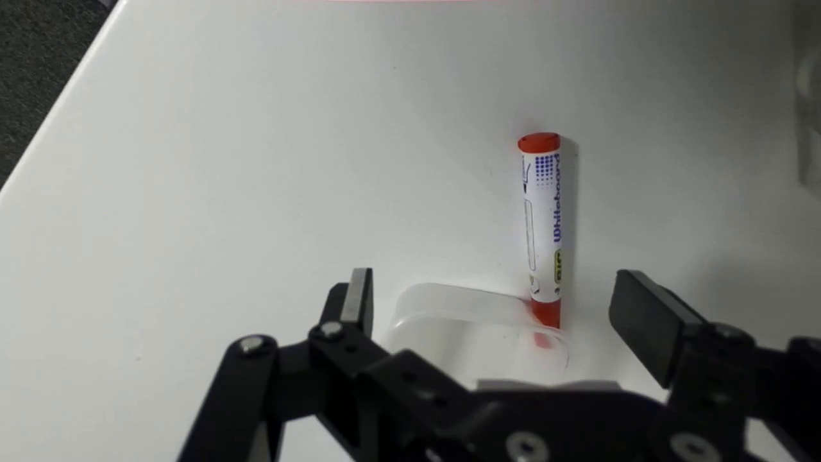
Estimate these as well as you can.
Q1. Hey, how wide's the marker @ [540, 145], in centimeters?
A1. 2 cm or so.

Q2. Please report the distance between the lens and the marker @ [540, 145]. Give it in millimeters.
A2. About 245 mm.

